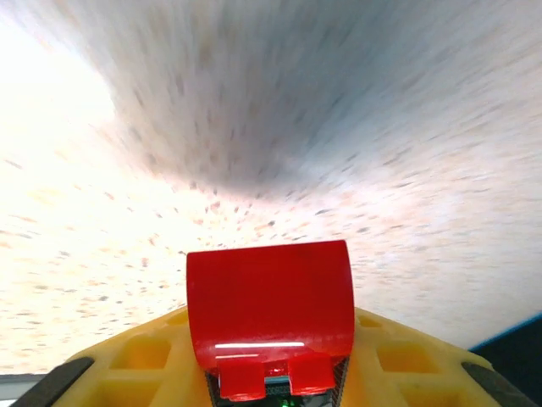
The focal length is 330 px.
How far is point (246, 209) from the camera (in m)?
0.123
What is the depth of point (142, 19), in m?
0.071
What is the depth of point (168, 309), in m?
0.161
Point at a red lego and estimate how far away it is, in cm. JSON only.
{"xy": [269, 306], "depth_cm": 6.0}
